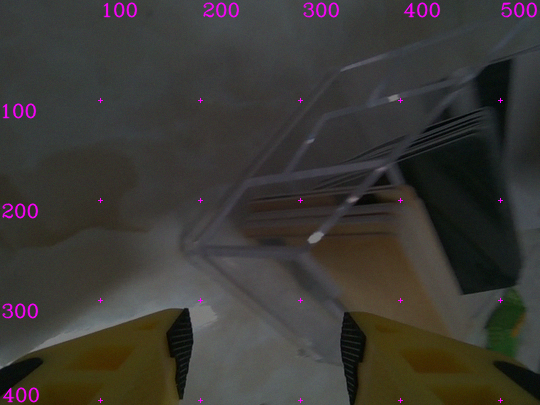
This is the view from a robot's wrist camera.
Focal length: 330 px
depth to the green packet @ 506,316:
31.0 centimeters
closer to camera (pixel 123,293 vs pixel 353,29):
pixel 123,293
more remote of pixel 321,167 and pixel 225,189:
pixel 321,167
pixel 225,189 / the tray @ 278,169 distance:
2.4 centimeters
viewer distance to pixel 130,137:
9.8 centimeters
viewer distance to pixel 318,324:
16.6 centimeters
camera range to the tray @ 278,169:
13.1 centimeters
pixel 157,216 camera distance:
10.7 centimeters
